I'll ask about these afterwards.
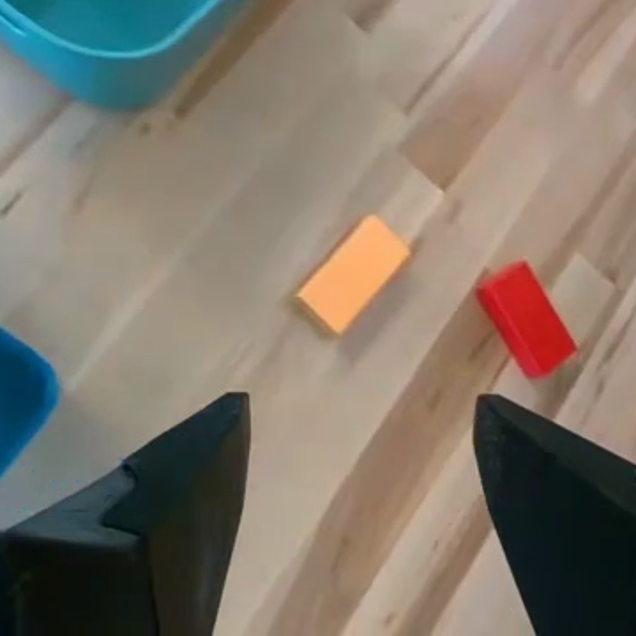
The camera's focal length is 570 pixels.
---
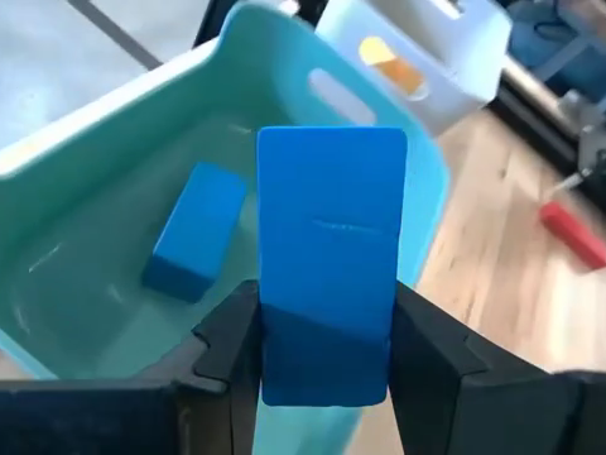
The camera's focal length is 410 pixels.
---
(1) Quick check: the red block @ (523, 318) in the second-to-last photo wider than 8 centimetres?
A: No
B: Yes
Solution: A: No
